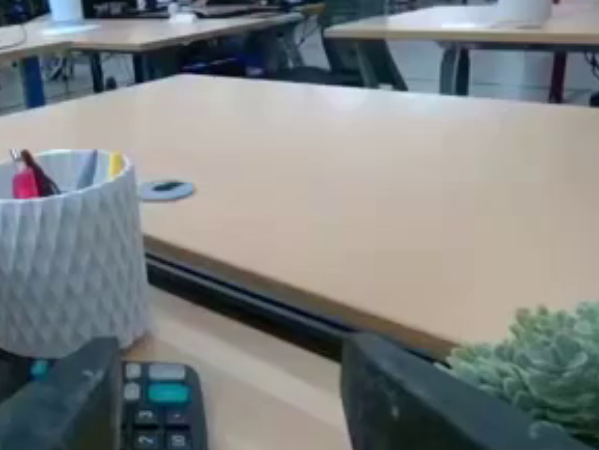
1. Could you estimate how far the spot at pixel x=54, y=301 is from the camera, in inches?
15.3 inches
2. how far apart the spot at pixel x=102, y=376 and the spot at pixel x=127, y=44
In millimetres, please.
2458 millimetres
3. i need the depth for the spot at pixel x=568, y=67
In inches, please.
106.4 inches
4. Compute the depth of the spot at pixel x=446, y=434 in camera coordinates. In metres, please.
0.078 metres
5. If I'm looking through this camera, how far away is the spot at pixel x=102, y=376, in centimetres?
8.4 centimetres
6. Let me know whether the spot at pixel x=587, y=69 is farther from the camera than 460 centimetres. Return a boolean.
False
